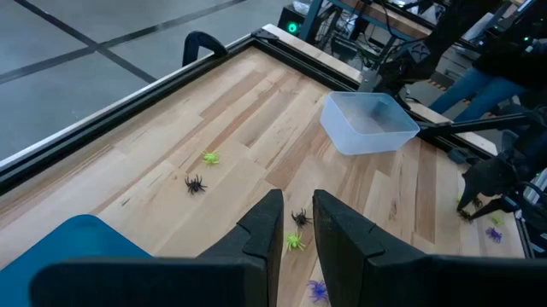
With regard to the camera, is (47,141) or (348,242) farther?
(47,141)

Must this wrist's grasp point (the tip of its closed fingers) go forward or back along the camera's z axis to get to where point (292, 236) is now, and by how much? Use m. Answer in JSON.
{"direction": "forward", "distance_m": 0.288}

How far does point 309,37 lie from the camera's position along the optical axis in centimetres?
185.1

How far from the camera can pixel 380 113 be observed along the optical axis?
67.5 centimetres

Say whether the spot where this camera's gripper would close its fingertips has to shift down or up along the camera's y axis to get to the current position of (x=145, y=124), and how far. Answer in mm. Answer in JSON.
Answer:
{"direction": "up", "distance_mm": 72}

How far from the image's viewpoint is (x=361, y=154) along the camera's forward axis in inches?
22.67

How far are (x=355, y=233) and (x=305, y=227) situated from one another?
0.358 meters

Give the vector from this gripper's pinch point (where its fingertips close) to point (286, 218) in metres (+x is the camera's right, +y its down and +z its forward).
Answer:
(0.007, 0.075, 0.306)

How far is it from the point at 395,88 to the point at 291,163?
0.357m

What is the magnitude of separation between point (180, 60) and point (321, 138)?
6.394 feet

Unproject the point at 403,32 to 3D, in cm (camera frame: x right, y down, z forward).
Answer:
(72.6, -69.6, 154.9)

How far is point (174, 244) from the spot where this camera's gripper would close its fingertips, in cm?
28.3

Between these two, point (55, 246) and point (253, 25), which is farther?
point (253, 25)

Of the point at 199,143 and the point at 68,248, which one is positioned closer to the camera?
the point at 68,248

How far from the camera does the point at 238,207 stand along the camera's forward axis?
40.3cm

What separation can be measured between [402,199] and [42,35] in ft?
8.063

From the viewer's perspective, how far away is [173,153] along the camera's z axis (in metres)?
0.433

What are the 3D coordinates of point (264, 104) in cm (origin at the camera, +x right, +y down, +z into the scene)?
(-2.3, -11.0, 58.9)

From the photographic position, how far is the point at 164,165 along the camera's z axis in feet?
1.356

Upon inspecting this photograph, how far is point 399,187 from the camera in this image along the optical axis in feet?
1.783

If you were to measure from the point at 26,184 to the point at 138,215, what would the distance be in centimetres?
13.6

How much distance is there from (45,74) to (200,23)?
1.467m

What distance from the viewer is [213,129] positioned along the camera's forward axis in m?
0.494

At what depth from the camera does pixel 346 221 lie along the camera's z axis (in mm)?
78

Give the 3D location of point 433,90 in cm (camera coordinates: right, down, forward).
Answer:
(186.8, -76.9, 323.8)

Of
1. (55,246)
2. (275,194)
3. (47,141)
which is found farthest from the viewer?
(47,141)

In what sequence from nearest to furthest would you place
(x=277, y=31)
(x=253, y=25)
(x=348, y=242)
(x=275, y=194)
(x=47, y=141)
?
(x=348, y=242) < (x=275, y=194) < (x=47, y=141) < (x=277, y=31) < (x=253, y=25)
